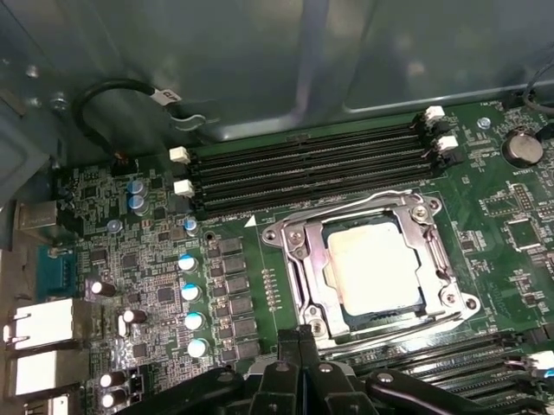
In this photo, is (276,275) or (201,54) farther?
(276,275)

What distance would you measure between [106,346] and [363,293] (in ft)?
0.419

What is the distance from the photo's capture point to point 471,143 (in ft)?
0.688

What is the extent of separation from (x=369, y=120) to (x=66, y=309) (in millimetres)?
189

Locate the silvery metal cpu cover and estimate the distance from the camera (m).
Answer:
(303, 259), 0.177 m

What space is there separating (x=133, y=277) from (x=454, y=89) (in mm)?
214

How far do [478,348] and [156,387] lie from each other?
0.510 feet

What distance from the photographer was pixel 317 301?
0.169 m

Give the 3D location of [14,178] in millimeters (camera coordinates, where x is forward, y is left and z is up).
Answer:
(135, 104, 13)

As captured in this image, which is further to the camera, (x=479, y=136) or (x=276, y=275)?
(x=479, y=136)

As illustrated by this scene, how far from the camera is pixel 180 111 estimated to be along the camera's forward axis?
0.178 m

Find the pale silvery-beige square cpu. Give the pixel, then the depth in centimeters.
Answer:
(374,266), 17.3 centimeters

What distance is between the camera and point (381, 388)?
0.099m

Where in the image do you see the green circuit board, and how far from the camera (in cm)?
(155, 285), 17.5 cm

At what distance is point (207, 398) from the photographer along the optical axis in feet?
0.311

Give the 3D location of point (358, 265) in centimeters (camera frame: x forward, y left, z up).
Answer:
(17.3, -4.2, -2.8)

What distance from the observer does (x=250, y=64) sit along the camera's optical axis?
0.520 ft

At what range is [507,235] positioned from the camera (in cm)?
19.0

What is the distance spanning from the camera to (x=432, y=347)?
16.6cm

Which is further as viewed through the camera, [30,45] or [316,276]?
[316,276]
